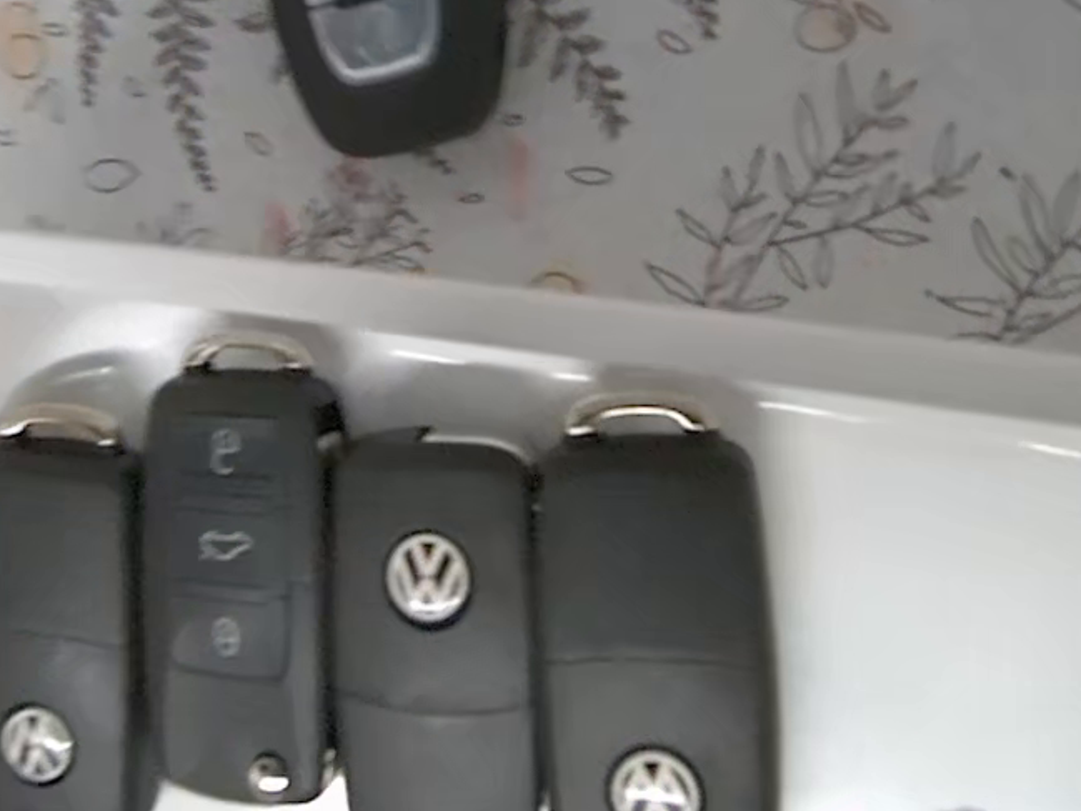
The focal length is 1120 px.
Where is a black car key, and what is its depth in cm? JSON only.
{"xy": [652, 570], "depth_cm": 15.6}
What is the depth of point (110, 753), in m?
0.184
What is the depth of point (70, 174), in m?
0.204
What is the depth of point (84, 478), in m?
0.183
